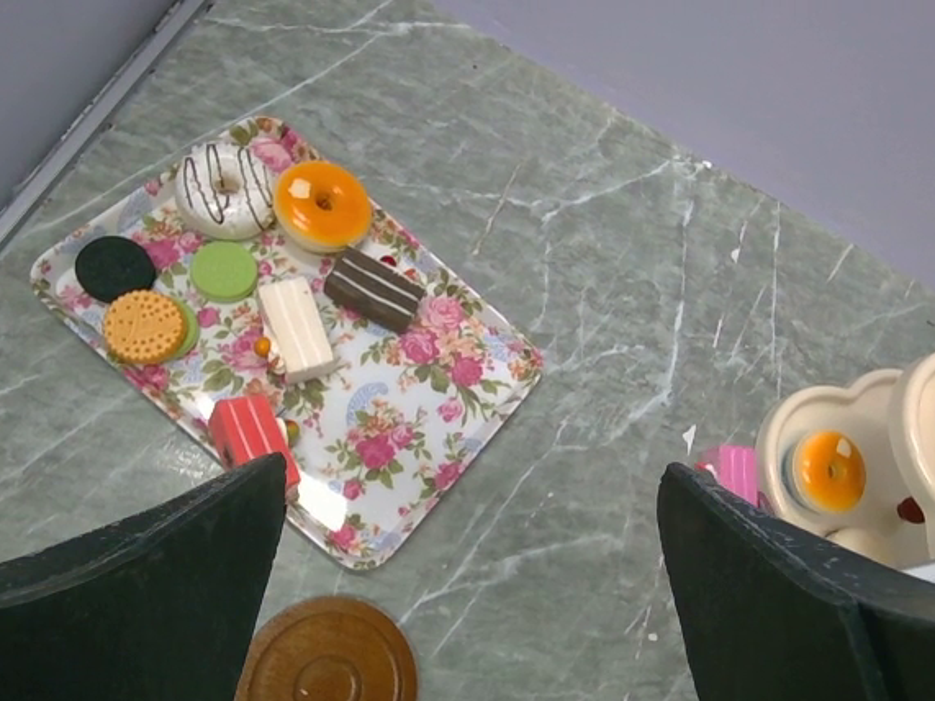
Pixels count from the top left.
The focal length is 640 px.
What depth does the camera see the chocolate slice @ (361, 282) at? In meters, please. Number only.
0.452
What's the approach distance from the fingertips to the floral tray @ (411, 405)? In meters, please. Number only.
0.208
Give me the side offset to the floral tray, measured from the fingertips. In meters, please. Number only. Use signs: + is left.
0.057
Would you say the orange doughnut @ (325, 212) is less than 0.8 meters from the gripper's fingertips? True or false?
True
